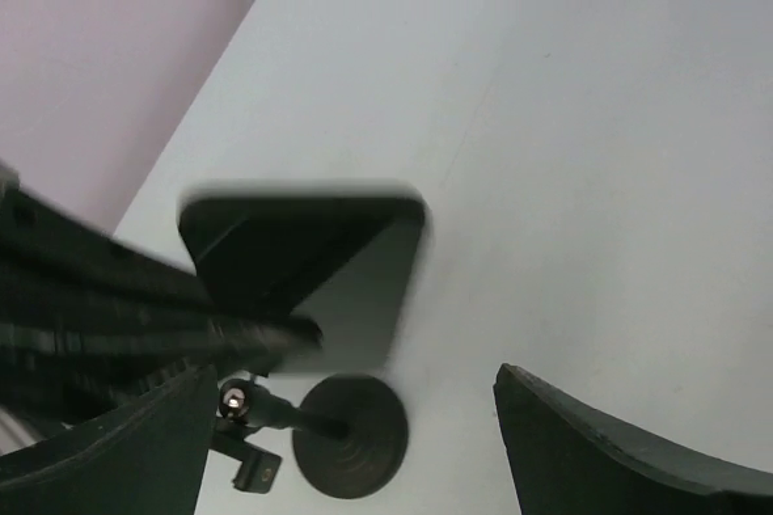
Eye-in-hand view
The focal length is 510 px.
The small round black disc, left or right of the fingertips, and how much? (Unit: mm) 8 mm left.
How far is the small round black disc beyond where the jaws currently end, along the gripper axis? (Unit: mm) 101 mm.
